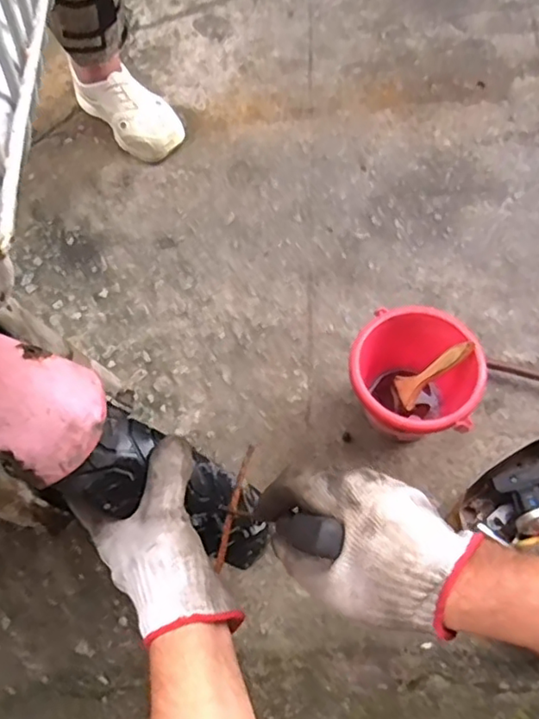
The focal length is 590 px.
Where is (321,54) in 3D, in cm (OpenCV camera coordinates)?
(10.0, -58.9, 113.4)

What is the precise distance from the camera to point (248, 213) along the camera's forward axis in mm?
967

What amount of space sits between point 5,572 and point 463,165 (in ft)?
2.977

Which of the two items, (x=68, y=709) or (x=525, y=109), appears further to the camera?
(x=525, y=109)

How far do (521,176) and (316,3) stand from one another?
1.939 ft

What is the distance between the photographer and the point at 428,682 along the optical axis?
644mm

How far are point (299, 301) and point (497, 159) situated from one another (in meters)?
0.437

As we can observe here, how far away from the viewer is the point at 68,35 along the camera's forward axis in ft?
2.946

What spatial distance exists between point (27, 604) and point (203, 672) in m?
0.460

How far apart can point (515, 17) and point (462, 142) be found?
37.7 cm

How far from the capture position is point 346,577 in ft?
1.113

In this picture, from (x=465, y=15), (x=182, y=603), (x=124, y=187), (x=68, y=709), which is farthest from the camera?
(x=465, y=15)

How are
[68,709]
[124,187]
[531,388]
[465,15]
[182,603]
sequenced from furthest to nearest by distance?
[465,15], [124,187], [531,388], [68,709], [182,603]

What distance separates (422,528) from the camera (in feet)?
1.170

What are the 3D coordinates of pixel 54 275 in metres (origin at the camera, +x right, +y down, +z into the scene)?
(-0.336, -0.132, 0.940)

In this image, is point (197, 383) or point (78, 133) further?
point (78, 133)

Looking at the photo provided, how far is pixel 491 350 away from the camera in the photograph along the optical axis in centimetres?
83.1

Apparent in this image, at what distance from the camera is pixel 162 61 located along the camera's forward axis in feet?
3.825

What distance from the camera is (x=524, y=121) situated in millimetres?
1027

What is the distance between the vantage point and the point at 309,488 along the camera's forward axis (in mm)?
368

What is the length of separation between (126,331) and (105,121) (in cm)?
46.3

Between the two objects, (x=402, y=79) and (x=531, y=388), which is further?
(x=402, y=79)

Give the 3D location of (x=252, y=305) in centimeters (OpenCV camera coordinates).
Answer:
(-2.5, -8.0, 87.9)
